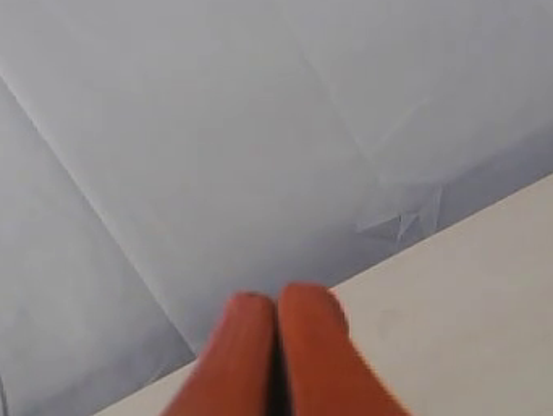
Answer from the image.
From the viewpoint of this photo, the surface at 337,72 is 72.6 cm away.
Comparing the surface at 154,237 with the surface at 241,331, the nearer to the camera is the surface at 241,331.
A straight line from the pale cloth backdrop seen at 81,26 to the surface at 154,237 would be 21.3 cm long.
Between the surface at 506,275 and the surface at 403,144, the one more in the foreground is the surface at 506,275.
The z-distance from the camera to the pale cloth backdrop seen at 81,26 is 69.7 cm.
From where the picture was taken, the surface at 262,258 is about 79.4 cm away.
